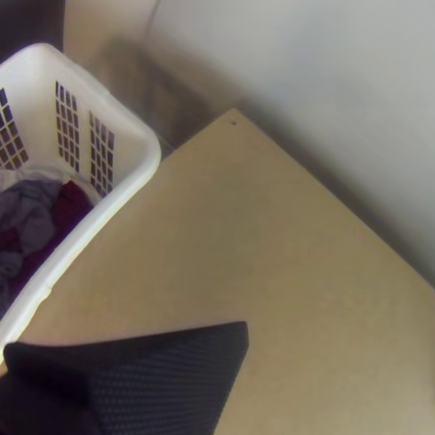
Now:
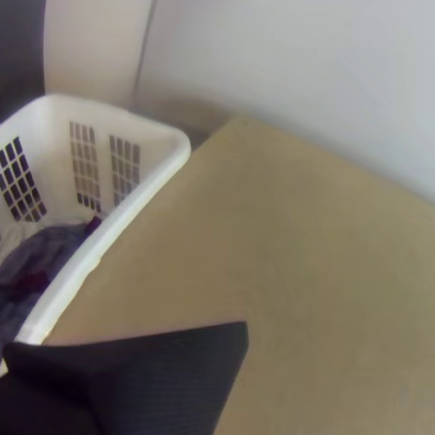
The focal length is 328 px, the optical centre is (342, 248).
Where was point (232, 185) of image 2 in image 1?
[194, 213]
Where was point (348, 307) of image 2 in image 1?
[274, 375]
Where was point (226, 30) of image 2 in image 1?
[246, 2]
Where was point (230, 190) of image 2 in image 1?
[191, 219]
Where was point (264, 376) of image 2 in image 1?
hidden
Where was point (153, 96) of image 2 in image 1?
[160, 46]
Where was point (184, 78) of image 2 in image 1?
[194, 38]
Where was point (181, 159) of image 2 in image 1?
[145, 176]
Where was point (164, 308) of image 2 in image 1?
hidden
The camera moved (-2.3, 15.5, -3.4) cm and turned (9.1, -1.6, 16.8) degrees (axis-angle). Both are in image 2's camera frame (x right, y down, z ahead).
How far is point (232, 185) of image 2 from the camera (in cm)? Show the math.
Match in image 1: (194, 213)
Lens distortion: too large to triangulate
Estimated depth ≈ 41.6 cm
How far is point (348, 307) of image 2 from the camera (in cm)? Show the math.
Match in image 1: (274, 375)
Lens distortion: too large to triangulate
Estimated depth ≈ 37.1 cm
